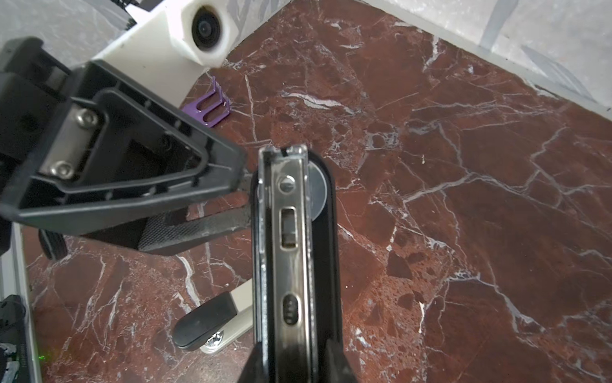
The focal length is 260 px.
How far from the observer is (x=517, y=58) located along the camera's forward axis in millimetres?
364

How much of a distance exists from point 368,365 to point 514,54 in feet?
1.343

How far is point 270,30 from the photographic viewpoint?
0.508 meters

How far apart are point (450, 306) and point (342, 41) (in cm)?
39.3

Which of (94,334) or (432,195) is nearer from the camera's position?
(432,195)

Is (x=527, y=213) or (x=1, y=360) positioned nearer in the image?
(x=527, y=213)

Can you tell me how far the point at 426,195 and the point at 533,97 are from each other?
17.3 centimetres

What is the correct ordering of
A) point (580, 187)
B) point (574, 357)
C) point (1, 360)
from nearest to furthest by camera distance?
point (574, 357), point (580, 187), point (1, 360)

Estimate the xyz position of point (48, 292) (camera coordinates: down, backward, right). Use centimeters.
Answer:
(14.4, -38.0, -39.3)

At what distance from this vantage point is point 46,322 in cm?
36.0

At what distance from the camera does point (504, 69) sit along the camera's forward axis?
1.183ft

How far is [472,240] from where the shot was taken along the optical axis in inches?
11.15

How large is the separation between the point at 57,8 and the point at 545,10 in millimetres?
658

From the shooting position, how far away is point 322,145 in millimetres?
375

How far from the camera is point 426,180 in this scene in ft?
1.053

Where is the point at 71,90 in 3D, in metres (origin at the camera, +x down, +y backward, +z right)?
(-0.038, -0.105, -0.095)

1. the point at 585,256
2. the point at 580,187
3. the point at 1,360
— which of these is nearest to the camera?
the point at 585,256

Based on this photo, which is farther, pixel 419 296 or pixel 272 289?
pixel 419 296

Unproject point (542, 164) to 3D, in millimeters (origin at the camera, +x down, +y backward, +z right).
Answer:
(-27, -300, 255)

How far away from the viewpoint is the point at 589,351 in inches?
9.01

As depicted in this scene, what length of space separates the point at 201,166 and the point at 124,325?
35.5 cm

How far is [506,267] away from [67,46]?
676mm

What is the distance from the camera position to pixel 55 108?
0.340ft
